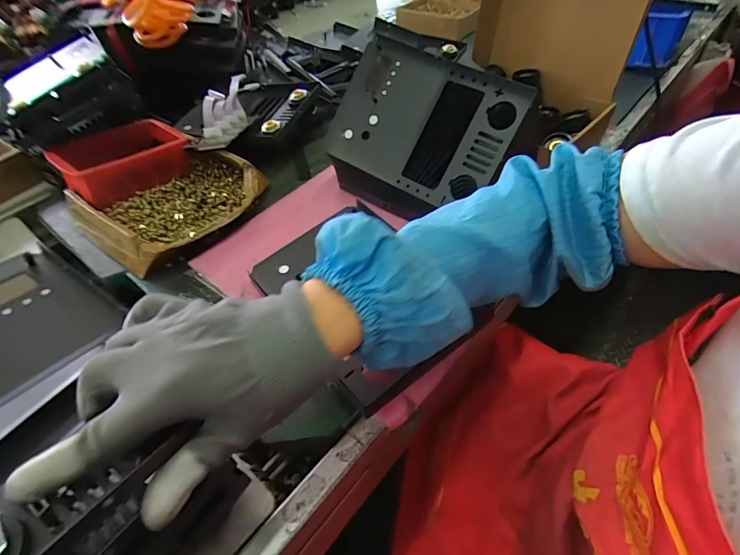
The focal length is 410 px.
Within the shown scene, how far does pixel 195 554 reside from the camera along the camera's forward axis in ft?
0.92

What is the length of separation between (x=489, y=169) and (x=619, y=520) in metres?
0.34

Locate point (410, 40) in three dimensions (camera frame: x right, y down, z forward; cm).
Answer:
(8.5, -49.5, 85.7)

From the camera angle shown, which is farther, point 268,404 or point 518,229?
point 518,229

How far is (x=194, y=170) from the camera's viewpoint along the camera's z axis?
1.914 ft

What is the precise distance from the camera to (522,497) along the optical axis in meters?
0.47

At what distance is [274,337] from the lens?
0.21 meters

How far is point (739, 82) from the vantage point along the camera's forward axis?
0.93 meters

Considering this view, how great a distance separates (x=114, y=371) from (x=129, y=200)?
1.274 feet

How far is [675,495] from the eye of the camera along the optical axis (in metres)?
0.23

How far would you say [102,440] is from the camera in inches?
7.32

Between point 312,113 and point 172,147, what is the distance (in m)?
0.22

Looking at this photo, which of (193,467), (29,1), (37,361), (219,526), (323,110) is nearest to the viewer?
(193,467)

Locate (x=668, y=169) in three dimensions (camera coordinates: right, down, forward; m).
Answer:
(0.183, -0.066, 0.251)

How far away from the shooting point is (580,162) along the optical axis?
28.0 centimetres

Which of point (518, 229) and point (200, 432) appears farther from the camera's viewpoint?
point (518, 229)

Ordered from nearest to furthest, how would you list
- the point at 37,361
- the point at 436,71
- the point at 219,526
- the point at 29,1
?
the point at 219,526, the point at 37,361, the point at 436,71, the point at 29,1

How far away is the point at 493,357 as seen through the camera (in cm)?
56.7

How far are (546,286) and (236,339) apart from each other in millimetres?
226

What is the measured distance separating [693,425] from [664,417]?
0.073 feet

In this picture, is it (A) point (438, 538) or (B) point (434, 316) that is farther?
(A) point (438, 538)

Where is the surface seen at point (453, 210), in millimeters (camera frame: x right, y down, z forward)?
(59, -47, 287)

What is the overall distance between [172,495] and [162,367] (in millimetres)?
62
